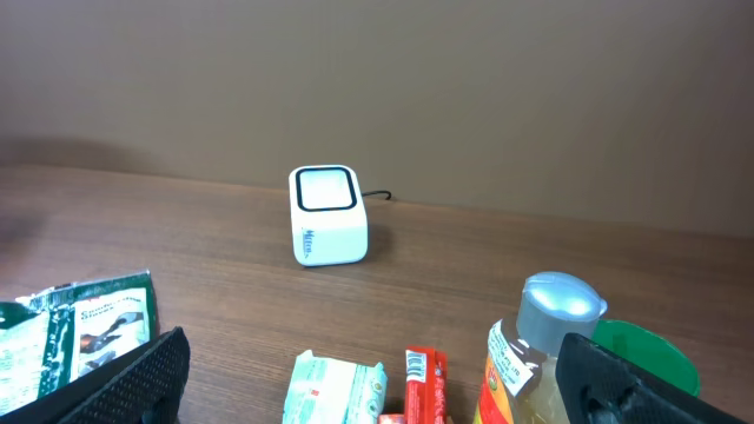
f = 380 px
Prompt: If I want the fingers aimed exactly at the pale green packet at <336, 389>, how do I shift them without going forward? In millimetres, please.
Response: The alignment correction needed for the pale green packet at <336, 389> in the tool frame is 27 mm left and 154 mm down.

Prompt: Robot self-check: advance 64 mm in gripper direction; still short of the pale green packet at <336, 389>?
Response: yes

